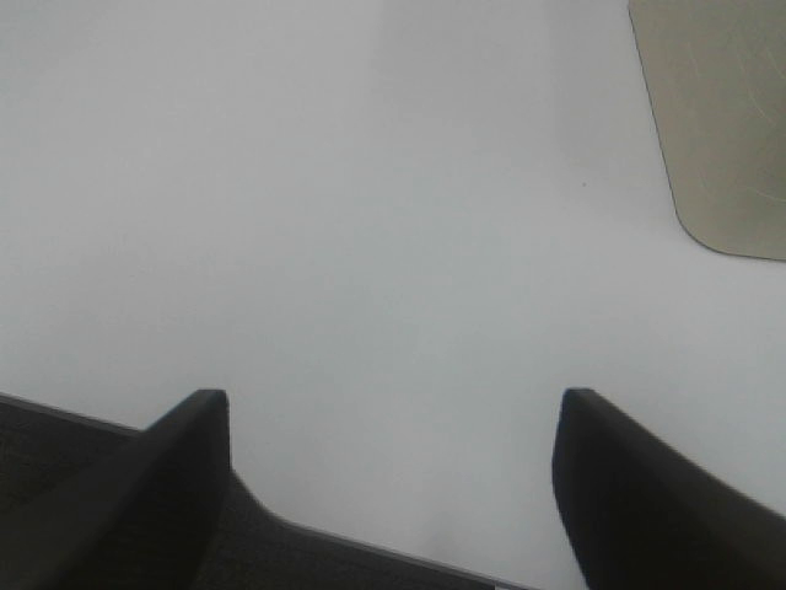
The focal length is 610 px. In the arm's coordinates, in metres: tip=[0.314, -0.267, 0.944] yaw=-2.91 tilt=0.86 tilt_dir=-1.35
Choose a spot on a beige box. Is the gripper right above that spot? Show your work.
Beige box: at (723, 123)
Spot straight below the gripper: (374, 540)
Gap right in the picture ≈ 0.216 m
Gap up in the picture ≈ 0.239 m
Picture right, in the arm's axes = (cos(yaw), sin(yaw)) = (cos(-2.91), sin(-2.91)) = (-0.973, -0.230)
Picture up, in the arm's axes = (-sin(yaw), cos(yaw)) = (0.230, -0.973)
Move = gap right × picture right + gap up × picture up = 0.216 × (-0.973, -0.230) + 0.239 × (0.230, -0.973) = (-0.155, -0.282) m
Goal = tip + move = (0.314, -0.267) + (-0.155, -0.282) = (0.159, -0.549) m
Distance to move = √((-0.155)² + (-0.282)²) = 0.322 m
Lined up (within 0.02 m)? 0.322 ≥ 0.02, so no
